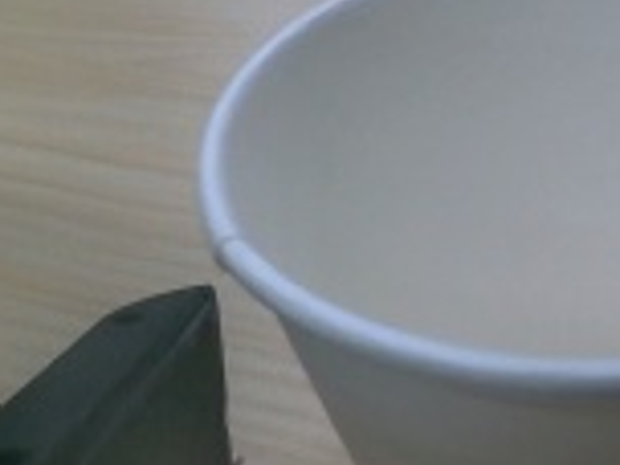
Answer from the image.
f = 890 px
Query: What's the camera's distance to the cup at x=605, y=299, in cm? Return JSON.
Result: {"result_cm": 13.0}
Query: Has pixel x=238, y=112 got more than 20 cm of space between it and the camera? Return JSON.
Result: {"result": false}
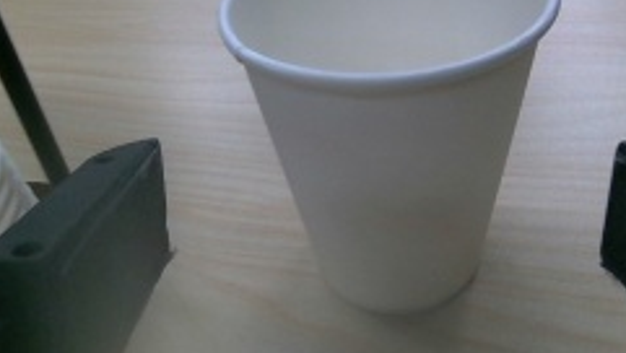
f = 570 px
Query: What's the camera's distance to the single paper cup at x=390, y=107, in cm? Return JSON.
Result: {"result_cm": 10.5}
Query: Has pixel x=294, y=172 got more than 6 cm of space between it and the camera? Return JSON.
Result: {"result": true}
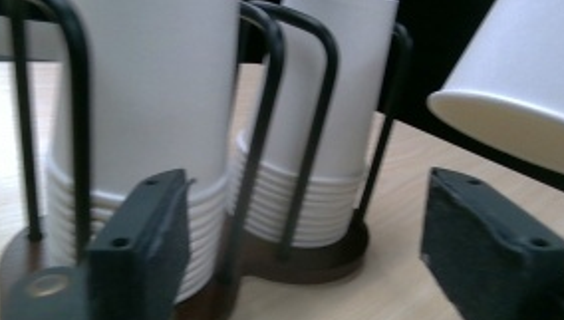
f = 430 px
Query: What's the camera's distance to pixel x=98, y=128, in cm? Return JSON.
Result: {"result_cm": 13.8}
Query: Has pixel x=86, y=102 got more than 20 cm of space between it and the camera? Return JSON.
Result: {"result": false}
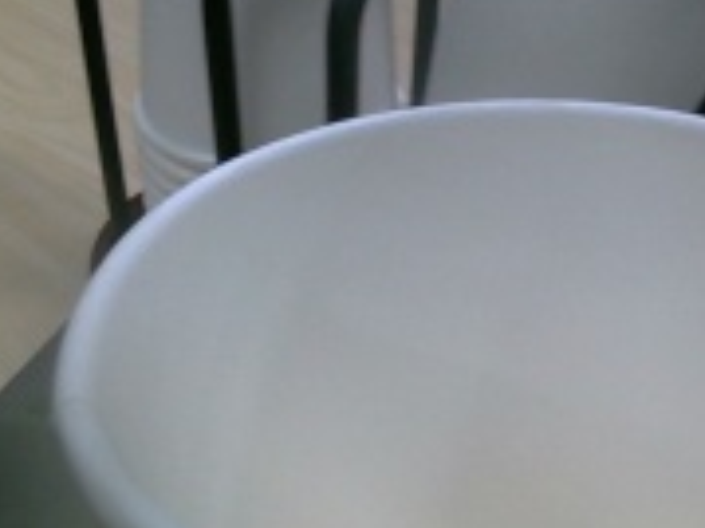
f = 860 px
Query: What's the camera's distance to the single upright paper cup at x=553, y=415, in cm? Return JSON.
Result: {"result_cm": 9.8}
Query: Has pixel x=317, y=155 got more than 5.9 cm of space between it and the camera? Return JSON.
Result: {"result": true}
